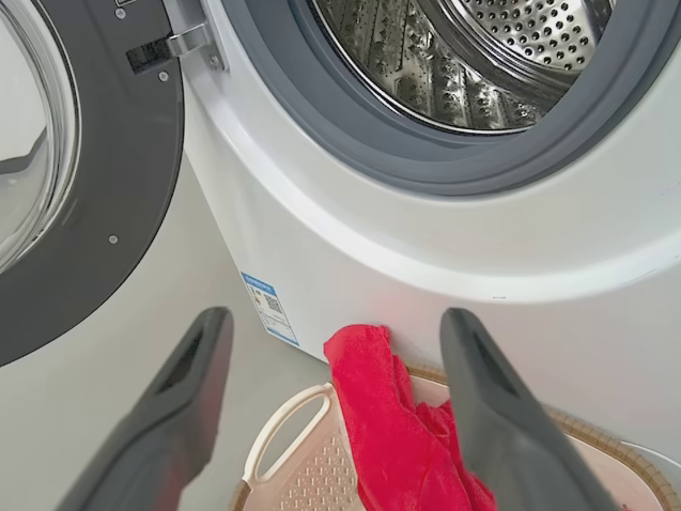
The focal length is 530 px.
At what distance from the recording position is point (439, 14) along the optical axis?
0.623 meters

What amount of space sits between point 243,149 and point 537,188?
287 millimetres

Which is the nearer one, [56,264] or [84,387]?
[56,264]

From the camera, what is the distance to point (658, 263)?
289 millimetres

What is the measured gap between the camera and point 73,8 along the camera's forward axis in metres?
0.384

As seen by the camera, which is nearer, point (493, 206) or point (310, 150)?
point (493, 206)

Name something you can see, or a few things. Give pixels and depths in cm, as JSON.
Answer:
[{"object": "clothes", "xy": [416, 485], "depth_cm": 37.7}]

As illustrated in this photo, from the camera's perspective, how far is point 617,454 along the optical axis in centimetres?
37.4

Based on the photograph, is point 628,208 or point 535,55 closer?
point 628,208

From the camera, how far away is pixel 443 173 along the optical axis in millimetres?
376

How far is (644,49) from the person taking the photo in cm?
24.5

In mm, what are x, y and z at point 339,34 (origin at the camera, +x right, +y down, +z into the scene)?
(-1, -209, 488)

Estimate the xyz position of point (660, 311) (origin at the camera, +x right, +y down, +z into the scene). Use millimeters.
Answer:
(181, 32, 302)

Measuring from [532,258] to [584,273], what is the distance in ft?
0.121

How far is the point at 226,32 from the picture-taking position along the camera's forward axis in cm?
44.3

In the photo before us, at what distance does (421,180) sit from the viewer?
0.393 meters

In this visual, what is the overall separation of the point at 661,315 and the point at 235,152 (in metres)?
0.377

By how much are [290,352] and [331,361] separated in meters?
0.255
